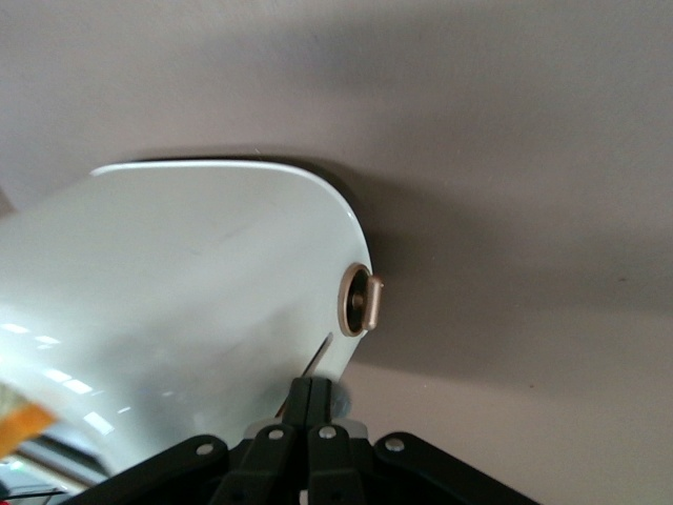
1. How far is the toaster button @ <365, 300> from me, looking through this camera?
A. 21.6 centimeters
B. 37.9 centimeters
A. 21.6 centimeters
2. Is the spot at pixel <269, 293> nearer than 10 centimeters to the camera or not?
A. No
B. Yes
A. No
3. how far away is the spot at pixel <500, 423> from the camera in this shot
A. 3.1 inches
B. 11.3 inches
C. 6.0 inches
B. 11.3 inches
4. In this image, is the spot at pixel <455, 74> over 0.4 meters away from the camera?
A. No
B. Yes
A. No
